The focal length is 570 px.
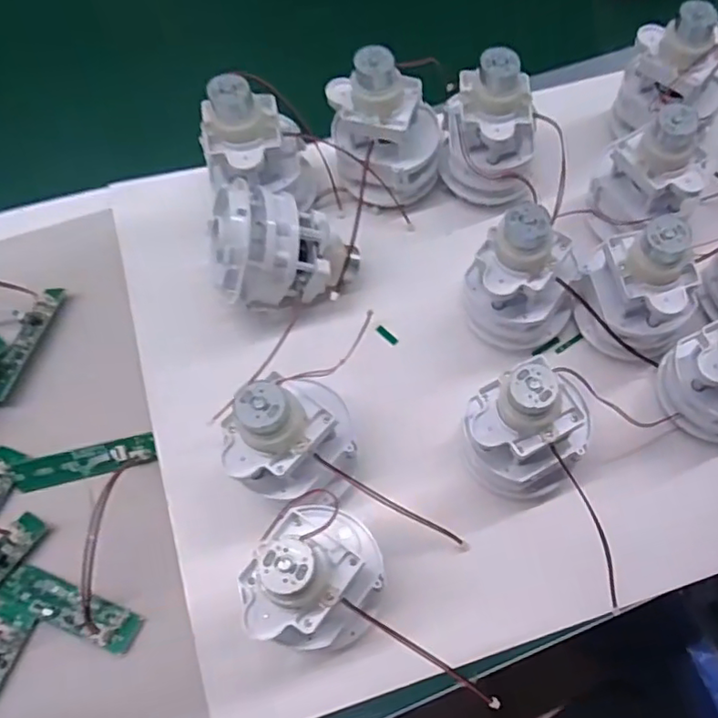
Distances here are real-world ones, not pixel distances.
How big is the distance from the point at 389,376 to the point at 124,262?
19.3 cm

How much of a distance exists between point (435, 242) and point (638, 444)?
195 mm

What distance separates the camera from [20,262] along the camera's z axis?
437mm

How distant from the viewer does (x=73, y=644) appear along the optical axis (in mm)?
315

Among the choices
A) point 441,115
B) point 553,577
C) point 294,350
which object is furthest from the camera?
point 441,115

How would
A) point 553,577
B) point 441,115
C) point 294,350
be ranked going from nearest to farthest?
point 553,577
point 294,350
point 441,115

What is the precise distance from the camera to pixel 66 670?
0.310 meters

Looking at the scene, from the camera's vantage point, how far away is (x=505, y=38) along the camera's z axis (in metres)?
1.060

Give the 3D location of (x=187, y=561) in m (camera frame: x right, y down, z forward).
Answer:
(-0.093, 0.114, 0.324)

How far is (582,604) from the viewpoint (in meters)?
0.285

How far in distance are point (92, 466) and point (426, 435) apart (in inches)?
7.69

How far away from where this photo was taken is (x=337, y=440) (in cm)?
31.5

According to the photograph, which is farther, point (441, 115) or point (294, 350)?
point (441, 115)

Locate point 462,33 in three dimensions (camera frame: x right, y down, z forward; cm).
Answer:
(19.4, -55.4, 109.1)

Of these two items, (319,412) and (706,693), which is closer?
(319,412)

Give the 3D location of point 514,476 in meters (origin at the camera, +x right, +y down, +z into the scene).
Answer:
(0.085, 0.064, 0.293)

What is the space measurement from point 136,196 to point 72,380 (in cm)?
13.9

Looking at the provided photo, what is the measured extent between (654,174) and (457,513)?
23.6 centimetres

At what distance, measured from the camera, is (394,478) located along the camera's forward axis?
0.339 m

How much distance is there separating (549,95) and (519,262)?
0.719 feet

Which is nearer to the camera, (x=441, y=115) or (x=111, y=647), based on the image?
(x=111, y=647)

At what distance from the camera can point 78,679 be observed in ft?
1.008

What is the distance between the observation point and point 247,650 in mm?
297
